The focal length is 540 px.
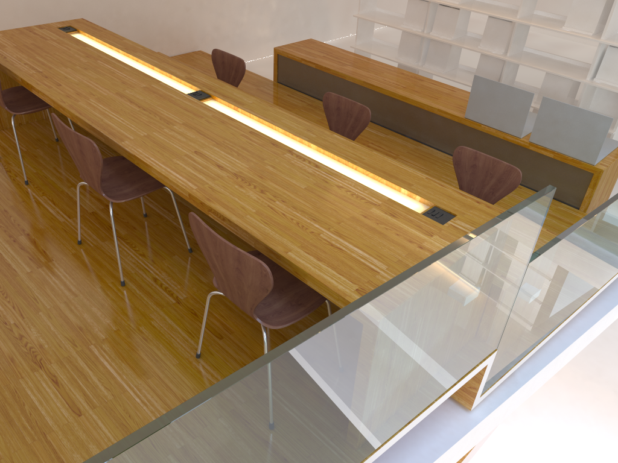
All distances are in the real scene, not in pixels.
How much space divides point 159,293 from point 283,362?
137cm

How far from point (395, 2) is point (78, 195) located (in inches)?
281

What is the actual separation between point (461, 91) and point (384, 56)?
4.80ft

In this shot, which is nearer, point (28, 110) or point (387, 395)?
point (387, 395)

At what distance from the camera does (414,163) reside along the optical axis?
4.13 m

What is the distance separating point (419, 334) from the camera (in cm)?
155

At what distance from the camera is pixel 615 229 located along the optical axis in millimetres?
2559

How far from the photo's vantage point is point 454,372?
1.95 m

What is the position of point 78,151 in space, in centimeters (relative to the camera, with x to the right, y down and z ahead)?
(-92, -32, 212)

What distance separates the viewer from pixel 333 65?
16.0 ft

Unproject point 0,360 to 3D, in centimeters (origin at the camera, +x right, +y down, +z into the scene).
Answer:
(-116, 49, 202)

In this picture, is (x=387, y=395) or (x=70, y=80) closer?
(x=387, y=395)

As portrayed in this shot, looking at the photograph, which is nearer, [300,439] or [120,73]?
[300,439]

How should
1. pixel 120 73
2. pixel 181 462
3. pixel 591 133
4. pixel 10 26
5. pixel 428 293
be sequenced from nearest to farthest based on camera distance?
pixel 181 462 < pixel 428 293 < pixel 120 73 < pixel 591 133 < pixel 10 26

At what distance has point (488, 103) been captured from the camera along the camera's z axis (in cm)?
386

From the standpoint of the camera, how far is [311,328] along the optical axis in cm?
117

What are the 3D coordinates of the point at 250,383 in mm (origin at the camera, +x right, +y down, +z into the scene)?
(-118, 306, 1080)

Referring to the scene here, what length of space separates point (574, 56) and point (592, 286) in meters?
5.87

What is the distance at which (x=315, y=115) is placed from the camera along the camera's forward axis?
15.7ft

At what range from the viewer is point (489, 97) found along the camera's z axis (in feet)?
12.6

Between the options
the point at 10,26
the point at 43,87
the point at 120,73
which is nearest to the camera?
the point at 43,87

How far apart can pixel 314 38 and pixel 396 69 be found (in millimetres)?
2836

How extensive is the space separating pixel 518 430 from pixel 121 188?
4.28m
